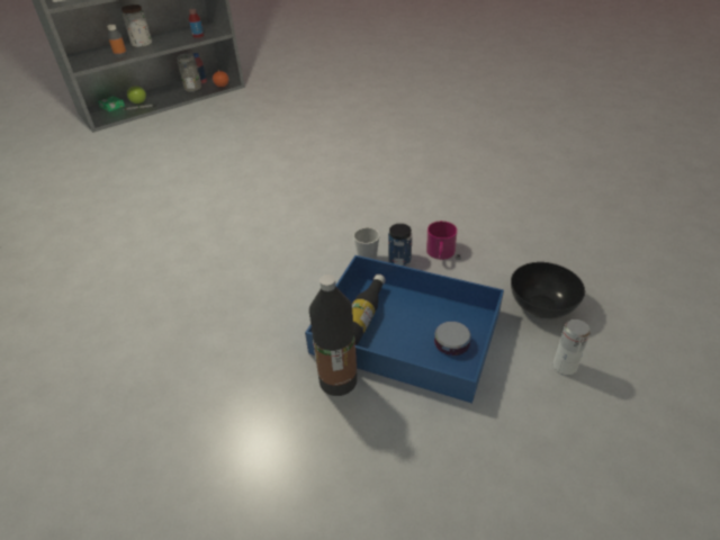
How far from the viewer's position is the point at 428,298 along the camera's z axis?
4.635ft

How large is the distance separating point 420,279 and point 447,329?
0.176 m

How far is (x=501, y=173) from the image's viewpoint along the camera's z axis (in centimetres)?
186.8

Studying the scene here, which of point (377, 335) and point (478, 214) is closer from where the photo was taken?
point (377, 335)

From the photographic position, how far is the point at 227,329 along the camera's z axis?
4.472 ft

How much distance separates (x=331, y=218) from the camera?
1706mm

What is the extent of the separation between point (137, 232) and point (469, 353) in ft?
3.599

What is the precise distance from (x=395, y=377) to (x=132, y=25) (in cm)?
190.0

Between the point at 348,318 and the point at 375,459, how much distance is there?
11.41 inches

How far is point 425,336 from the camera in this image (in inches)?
51.69

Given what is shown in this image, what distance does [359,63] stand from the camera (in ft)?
8.878

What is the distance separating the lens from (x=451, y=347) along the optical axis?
1243mm

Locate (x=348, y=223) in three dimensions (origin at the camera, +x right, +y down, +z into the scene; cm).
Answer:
(-3.7, -14.7, 168.4)

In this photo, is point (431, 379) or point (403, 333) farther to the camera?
point (403, 333)

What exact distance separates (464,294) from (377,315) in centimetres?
22.9

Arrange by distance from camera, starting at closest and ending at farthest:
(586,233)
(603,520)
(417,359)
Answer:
(603,520) → (417,359) → (586,233)

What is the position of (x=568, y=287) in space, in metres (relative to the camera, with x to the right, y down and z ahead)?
(0.536, 0.045, 1.378)

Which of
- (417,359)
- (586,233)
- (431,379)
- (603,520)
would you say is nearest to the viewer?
(603,520)

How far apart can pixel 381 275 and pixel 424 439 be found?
1.592 feet

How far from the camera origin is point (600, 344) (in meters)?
1.277

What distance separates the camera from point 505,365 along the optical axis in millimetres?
1242

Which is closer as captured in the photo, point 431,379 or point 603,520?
point 603,520

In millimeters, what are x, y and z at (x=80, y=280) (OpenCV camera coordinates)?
(-796, 30, 1527)
